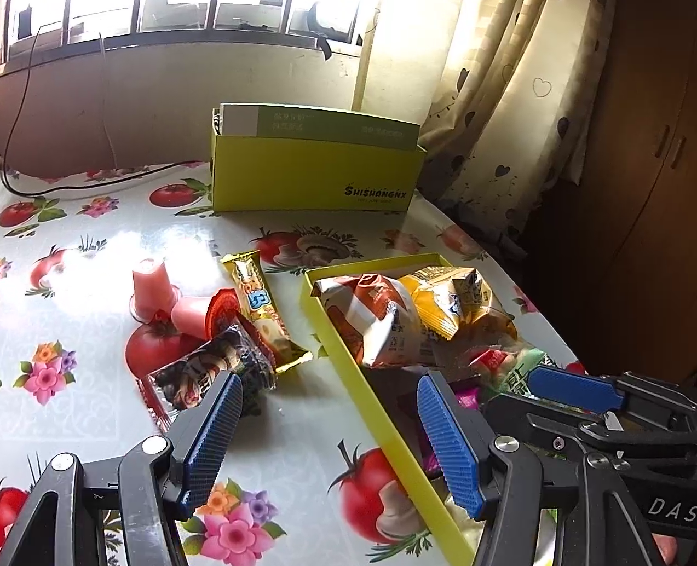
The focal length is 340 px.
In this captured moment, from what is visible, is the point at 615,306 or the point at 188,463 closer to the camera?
the point at 188,463

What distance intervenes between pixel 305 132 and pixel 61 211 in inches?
13.06

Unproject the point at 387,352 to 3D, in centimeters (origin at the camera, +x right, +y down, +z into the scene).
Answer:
(2.4, 4.1, 19.7)

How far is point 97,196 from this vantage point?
0.350m

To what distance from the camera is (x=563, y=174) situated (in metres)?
0.810

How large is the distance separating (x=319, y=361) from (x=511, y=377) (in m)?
0.144

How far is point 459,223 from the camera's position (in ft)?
2.520

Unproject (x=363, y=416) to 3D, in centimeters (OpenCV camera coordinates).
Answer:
(1.1, 9.0, 21.5)

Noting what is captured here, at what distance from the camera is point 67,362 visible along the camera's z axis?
179 millimetres

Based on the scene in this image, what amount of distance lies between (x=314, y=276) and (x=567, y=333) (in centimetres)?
93.3

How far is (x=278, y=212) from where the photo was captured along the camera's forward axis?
40.1 centimetres

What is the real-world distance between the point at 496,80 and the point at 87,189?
0.794 meters

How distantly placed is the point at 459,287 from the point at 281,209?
0.803 feet

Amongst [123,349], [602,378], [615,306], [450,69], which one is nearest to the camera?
[602,378]

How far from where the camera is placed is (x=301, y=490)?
16.9cm

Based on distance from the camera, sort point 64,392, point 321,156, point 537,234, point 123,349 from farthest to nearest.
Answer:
1. point 537,234
2. point 321,156
3. point 123,349
4. point 64,392

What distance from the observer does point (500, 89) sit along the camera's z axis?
61.5cm

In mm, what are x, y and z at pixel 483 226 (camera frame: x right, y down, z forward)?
(330, -137, 766)

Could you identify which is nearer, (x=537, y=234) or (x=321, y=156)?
(x=321, y=156)

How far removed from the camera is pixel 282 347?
0.226 metres

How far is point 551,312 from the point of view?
0.918 metres

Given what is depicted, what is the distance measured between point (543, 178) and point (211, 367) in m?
0.951
